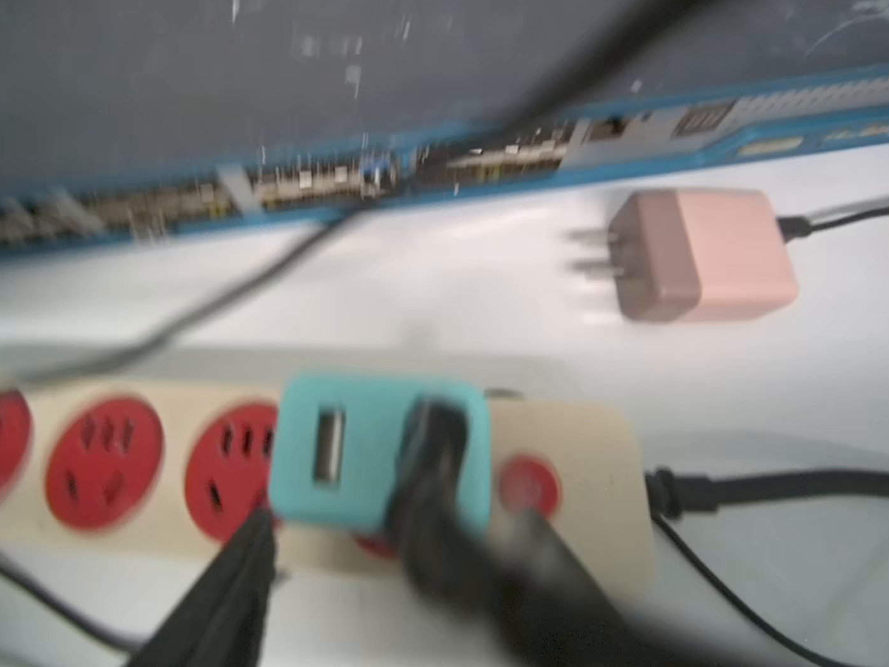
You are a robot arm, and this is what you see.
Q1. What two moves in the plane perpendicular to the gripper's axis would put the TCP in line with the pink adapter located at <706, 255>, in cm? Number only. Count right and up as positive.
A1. [10.3, 3.3]

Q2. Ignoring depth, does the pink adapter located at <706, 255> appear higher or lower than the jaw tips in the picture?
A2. higher

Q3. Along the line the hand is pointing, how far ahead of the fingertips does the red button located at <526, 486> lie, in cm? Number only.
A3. 1.9

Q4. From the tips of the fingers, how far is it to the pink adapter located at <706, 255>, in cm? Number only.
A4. 12.8

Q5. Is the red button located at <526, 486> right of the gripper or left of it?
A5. right

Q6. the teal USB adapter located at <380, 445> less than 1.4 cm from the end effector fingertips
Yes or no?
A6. no

